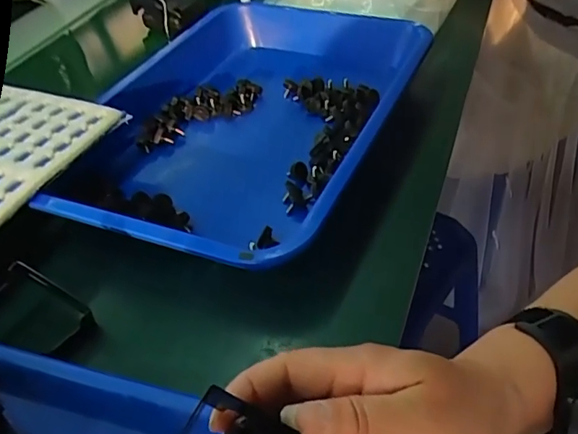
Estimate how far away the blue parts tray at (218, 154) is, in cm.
49.1
